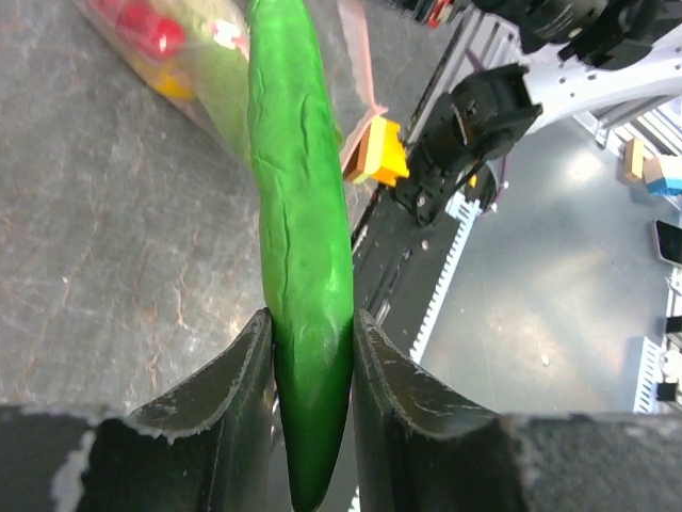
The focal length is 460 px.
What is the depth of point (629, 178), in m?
0.769
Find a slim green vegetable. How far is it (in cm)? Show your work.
Pixel: (306, 251)
Edge pixels: (261, 257), (349, 248)
Span in the image = sqrt((349 - 261)^2 + (257 - 248)^2) = 88 px
Physical span ≈ 2.7 cm
Distance from the camera = focal length * physical span / span in the image = 460 * 2.7 / 88 = 14.1 cm
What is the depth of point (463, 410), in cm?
7.1
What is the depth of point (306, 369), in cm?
12.7
